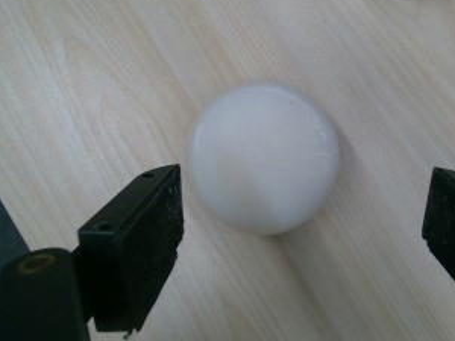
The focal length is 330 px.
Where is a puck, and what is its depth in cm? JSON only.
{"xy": [263, 156], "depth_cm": 13.2}
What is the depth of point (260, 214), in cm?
13.2
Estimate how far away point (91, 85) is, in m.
0.168
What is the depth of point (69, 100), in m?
0.167
